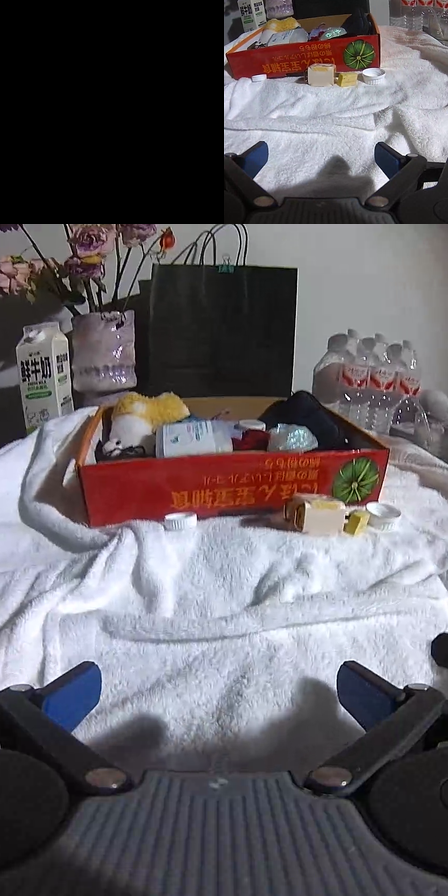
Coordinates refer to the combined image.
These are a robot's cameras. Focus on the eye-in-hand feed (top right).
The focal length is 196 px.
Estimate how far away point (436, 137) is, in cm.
18.5
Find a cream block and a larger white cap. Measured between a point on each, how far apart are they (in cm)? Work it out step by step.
Cream block: pixel (322, 74), depth ≈ 30.7 cm
Larger white cap: pixel (373, 76), depth ≈ 32.6 cm
Difference across the image ≈ 8.8 cm
Depth difference = 32.6 - 30.7 = 1.9 cm
Straight-line distance = √(difference across the image² + depth difference²) = √(8.8² + 1.9²) = 9.0 cm
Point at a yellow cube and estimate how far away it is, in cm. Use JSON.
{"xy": [348, 79], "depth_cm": 30.5}
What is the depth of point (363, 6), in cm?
55.6
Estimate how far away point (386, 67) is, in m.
0.35
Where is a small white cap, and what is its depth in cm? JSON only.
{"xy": [259, 78], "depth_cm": 35.3}
